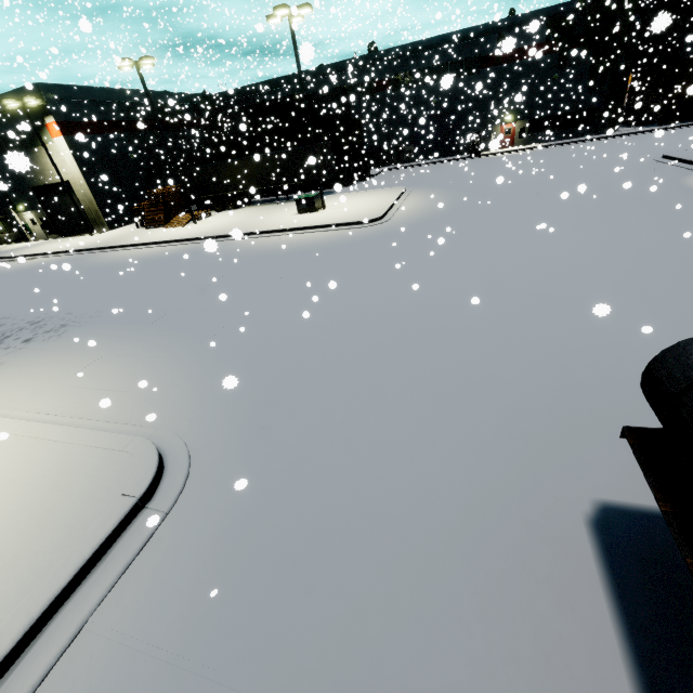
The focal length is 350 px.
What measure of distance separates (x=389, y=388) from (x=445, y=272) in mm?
5986

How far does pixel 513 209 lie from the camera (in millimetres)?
16375

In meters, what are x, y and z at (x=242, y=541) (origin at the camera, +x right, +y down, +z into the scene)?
(-1.33, 2.49, 4.42)

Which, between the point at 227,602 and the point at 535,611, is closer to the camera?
the point at 535,611

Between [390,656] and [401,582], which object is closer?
[390,656]

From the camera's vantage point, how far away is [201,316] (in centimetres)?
1114

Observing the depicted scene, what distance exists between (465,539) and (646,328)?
16.1 ft

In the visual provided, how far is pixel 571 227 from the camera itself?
1284 cm

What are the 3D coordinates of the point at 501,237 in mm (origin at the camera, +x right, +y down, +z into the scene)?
(5893, -4127, 13141)

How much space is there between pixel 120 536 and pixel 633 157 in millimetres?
32288

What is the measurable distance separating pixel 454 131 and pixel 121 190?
35.0m

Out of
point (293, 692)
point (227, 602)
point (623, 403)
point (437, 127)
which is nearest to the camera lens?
point (293, 692)

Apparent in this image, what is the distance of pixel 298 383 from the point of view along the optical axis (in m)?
7.16

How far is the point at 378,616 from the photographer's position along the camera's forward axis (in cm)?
351

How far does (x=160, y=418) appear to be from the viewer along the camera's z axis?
6902 millimetres

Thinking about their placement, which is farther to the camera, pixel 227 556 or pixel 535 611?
pixel 227 556

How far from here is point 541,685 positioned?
2.91m

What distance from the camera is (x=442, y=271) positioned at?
1120 cm

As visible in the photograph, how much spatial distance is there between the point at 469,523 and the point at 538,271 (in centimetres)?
834

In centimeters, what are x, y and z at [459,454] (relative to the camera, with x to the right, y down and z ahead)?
(164, 156, 503)

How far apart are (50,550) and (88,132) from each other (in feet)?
123

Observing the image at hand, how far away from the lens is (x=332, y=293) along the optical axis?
1101cm

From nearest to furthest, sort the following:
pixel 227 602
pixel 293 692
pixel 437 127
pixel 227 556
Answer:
1. pixel 293 692
2. pixel 227 602
3. pixel 227 556
4. pixel 437 127
